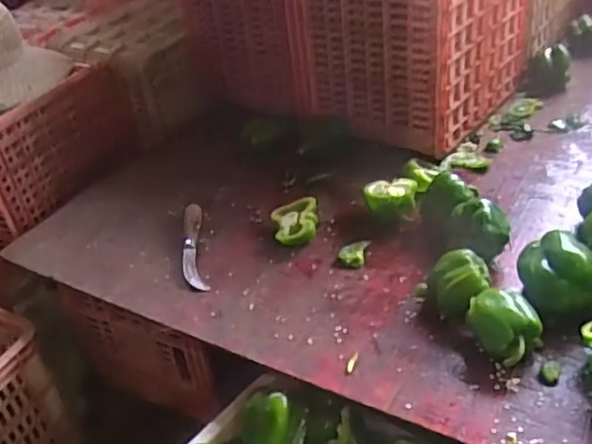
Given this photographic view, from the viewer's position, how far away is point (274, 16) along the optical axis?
3.883 ft

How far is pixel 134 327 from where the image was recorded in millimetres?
1062

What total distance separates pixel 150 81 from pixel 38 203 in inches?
14.42

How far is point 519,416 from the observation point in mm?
647

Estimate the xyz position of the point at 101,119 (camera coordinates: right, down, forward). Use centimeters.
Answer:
(-40.8, -21.3, 131.3)

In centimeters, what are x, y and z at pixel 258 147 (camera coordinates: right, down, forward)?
(-7.0, -14.0, 117.7)

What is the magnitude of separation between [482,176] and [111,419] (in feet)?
2.528

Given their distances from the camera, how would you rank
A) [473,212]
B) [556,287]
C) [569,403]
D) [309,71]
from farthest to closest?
[309,71] → [473,212] → [556,287] → [569,403]

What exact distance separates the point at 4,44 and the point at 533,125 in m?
1.021

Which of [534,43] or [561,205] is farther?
[534,43]

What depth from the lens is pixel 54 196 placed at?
49.33 inches

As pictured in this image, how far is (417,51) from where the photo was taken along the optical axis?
1.018 meters

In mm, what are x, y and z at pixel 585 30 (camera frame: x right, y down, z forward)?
(661, -436, 1430)

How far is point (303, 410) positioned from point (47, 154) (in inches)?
30.98

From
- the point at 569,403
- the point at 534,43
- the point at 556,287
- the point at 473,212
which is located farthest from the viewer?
the point at 534,43

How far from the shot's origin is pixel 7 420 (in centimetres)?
96.4

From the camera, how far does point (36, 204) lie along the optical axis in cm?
121.8

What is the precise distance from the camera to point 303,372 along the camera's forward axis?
0.721 metres

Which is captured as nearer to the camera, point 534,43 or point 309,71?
point 309,71

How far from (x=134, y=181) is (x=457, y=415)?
761mm

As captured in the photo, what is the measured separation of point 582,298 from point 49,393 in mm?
819

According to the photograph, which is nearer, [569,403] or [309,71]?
[569,403]

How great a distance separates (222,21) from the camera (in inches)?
51.25
